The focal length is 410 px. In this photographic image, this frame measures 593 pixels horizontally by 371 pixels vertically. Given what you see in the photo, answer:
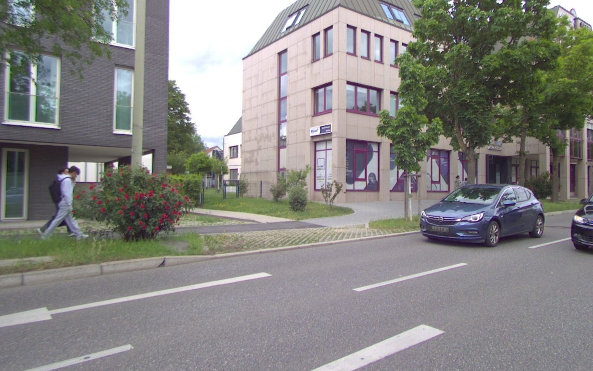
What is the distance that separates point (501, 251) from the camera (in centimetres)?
870

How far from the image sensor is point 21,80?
62.0ft

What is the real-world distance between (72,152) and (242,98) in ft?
50.4

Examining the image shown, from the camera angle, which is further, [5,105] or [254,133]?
[254,133]

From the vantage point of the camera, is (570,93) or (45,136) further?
(570,93)

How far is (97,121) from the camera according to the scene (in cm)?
1598

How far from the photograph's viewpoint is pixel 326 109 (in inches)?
965

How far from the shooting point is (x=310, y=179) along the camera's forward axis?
25343mm

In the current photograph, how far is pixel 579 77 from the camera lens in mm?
19426

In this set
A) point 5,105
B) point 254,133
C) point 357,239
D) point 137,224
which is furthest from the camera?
point 254,133

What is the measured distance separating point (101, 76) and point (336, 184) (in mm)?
10975

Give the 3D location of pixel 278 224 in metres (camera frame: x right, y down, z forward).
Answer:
(-0.64, 1.34, 14.57)

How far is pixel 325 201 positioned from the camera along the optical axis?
2190 centimetres

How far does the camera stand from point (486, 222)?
9279 millimetres

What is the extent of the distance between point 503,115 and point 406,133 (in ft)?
38.5

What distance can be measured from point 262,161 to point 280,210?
11589 mm

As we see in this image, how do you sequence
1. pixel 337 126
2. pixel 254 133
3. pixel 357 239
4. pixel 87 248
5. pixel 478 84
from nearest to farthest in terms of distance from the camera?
pixel 87 248
pixel 357 239
pixel 478 84
pixel 337 126
pixel 254 133

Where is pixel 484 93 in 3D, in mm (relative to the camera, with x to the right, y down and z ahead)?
(7940, -3737, 16950)

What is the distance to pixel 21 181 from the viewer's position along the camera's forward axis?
16.0 meters

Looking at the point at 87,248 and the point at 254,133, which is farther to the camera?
the point at 254,133

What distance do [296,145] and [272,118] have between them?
362 cm

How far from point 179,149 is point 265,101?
1206 inches

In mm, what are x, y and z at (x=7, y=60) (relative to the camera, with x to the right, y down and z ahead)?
(-6573, -2735, 9207)
